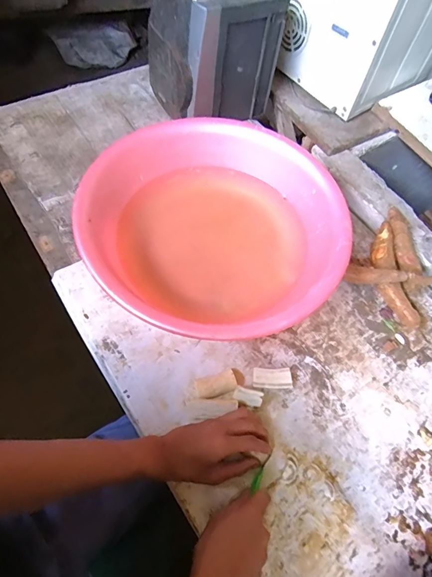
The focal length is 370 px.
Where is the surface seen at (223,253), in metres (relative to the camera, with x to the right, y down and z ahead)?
(0.014, -0.061, 0.652)

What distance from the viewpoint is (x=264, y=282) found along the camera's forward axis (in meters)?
0.618

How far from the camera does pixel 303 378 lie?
0.570 metres

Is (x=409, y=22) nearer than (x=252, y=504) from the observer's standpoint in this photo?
No

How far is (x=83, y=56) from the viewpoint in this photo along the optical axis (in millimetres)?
1872

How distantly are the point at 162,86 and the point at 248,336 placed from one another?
1.970ft

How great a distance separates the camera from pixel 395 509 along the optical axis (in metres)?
0.495

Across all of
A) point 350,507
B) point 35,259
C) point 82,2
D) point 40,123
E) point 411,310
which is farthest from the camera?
point 82,2

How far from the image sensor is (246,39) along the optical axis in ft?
2.276

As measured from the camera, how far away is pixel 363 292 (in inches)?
25.78

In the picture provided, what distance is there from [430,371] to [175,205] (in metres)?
0.515

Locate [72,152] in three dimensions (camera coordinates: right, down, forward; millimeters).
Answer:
(-295, -281, 765)

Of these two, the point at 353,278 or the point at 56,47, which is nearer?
the point at 353,278

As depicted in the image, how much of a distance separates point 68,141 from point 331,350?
2.180ft

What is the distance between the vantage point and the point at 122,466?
393 mm

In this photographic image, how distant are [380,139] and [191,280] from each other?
0.553 meters

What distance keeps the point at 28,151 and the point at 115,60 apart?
1540 mm

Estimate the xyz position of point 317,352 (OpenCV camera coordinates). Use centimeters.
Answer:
(16.3, 10.2, 59.4)

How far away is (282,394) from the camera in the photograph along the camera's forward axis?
55.4 cm

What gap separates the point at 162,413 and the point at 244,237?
0.329 m

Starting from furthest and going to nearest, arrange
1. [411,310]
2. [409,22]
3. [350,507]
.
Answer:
1. [409,22]
2. [411,310]
3. [350,507]

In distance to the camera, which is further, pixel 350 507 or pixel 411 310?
pixel 411 310

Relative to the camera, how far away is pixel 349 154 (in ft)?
2.613
